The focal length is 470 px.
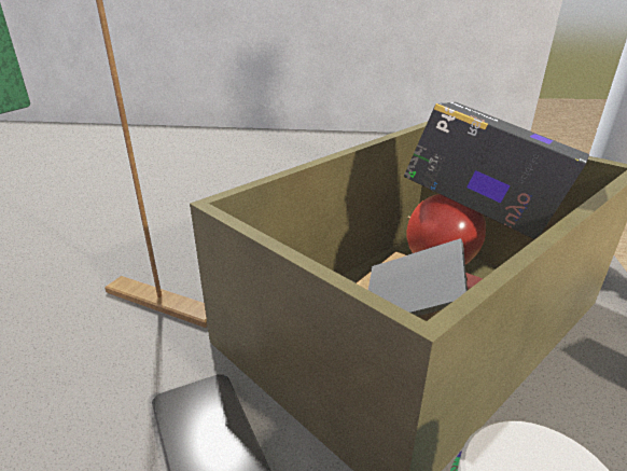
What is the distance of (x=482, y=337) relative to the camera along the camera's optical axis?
324 mm

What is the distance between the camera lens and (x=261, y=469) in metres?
0.366

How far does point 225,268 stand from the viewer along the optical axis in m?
0.419

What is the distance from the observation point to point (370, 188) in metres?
0.599

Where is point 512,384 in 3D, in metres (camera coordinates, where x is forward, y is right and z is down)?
(0.438, 0.183, 0.137)

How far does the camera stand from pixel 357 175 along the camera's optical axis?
571 mm

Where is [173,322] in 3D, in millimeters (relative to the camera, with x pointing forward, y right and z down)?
(537, -165, 103)

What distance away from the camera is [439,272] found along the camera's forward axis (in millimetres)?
429

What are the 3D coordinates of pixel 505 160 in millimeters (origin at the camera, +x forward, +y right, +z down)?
(443, 175, -69)

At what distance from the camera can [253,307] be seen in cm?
40.5

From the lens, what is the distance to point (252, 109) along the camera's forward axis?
1223 millimetres

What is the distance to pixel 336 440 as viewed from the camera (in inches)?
14.93
